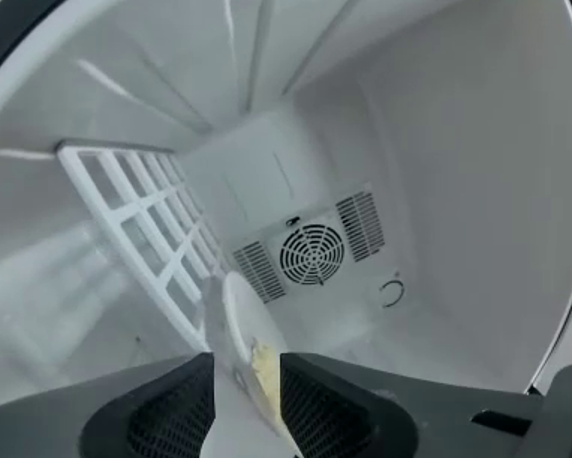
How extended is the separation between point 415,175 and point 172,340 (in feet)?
1.216

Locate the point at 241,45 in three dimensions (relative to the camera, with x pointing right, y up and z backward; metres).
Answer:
(-0.014, 0.070, -0.073)

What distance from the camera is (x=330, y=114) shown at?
23.2 centimetres

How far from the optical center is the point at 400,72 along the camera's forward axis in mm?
169

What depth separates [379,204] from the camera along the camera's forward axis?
0.904 ft

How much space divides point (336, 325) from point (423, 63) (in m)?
0.321

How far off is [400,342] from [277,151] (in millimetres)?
307

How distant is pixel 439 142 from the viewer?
0.576 feet

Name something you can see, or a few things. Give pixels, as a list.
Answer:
- plate (235, 319)

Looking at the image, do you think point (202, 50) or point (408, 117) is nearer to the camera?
point (202, 50)

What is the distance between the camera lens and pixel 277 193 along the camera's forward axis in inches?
9.76

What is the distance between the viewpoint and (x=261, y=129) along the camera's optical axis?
223mm

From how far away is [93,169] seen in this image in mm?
75

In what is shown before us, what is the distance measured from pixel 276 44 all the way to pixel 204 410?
0.161 m

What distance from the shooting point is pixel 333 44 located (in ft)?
0.363

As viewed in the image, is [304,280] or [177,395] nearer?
[177,395]

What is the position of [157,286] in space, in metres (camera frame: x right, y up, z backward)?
(-0.054, -0.025, -0.085)
